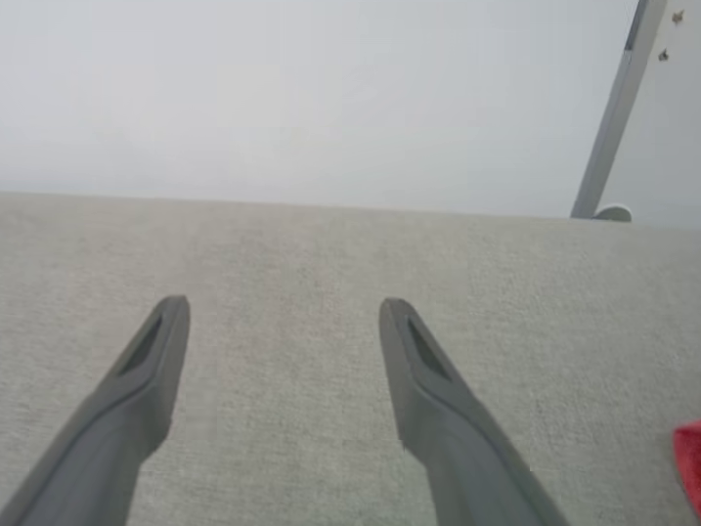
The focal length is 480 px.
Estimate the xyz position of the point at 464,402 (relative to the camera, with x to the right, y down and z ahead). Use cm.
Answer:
(1.9, 2.3, 8.4)

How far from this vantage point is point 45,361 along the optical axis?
0.752ft

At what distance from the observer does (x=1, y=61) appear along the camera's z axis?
51.3 cm

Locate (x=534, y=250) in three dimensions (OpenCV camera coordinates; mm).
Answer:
(123, -8, 348)

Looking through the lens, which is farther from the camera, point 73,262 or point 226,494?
point 73,262

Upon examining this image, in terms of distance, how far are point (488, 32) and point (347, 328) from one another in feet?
1.210

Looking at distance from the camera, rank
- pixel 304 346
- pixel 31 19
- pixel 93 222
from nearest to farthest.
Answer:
pixel 304 346, pixel 93 222, pixel 31 19

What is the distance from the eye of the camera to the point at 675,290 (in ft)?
1.047

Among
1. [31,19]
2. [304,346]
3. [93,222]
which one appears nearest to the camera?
[304,346]

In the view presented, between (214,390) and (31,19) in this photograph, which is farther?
(31,19)

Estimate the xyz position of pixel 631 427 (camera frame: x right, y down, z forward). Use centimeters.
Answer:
(12.2, 7.2, 22.7)

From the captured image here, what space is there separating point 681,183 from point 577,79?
0.727ft

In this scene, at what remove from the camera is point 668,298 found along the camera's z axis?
311 millimetres

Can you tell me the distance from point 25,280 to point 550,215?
1.769 ft

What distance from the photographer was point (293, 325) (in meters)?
0.262

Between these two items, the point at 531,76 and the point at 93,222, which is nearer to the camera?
the point at 93,222

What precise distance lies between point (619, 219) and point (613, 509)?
536 mm

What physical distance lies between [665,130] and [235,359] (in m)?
0.575

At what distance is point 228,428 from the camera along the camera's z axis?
20.7cm

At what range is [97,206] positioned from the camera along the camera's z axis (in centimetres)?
38.8

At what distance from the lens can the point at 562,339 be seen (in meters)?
0.270

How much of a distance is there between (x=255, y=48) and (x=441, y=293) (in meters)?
0.354

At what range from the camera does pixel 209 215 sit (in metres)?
0.379
